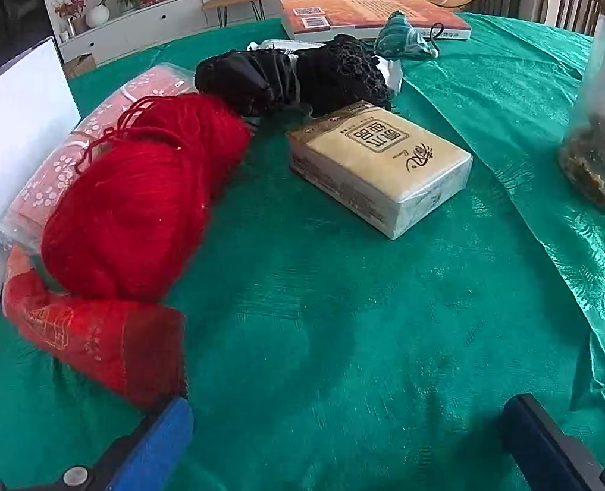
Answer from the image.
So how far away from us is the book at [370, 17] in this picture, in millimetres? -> About 350 mm.
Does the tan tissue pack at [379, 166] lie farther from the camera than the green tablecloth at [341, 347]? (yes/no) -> Yes.
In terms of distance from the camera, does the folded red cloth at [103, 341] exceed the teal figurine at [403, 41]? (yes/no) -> No.
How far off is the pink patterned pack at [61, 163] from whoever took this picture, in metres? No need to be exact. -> 0.19 m from the camera.
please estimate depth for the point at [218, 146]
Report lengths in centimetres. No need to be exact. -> The depth is 16 cm.
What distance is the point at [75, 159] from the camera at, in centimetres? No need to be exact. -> That's 20 cm.
